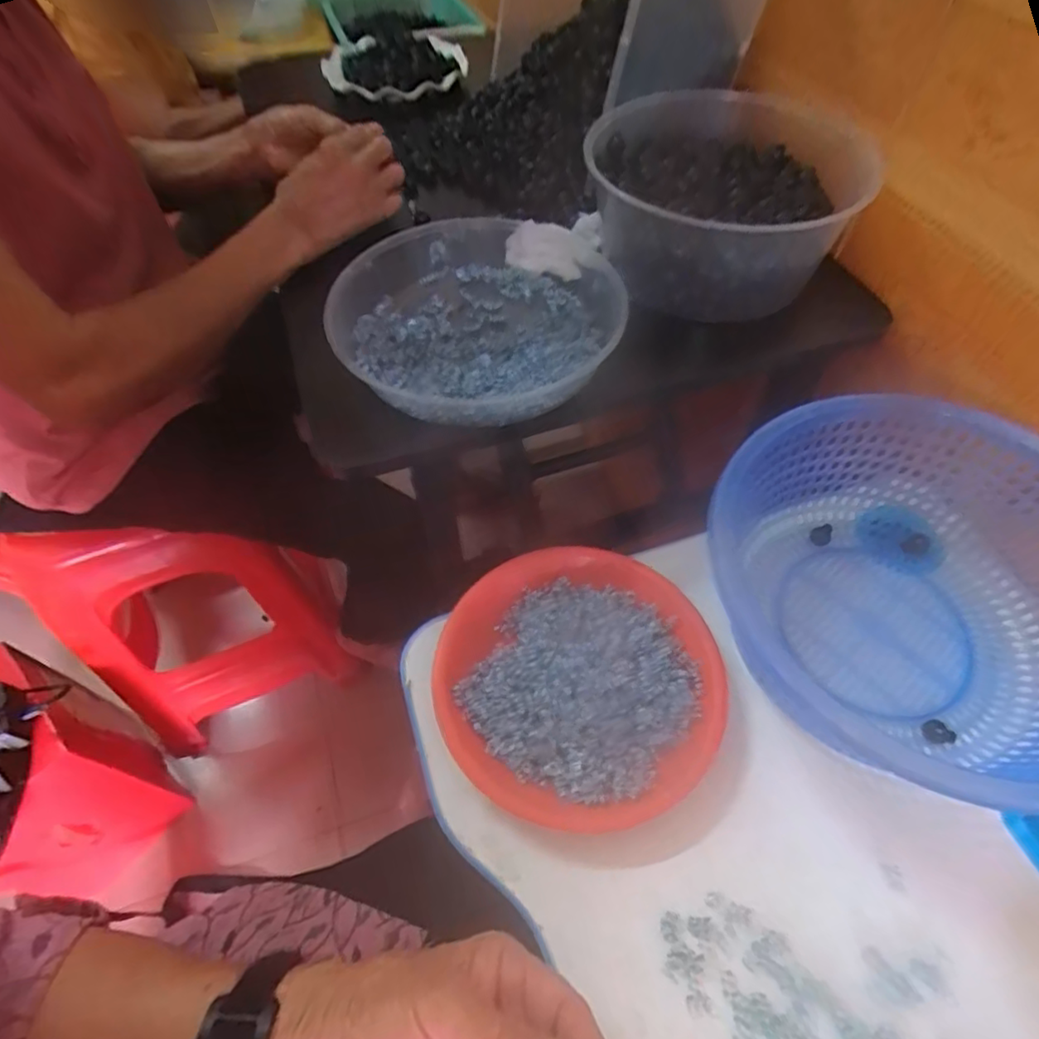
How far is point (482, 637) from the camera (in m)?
0.399
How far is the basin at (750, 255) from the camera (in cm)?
52.7
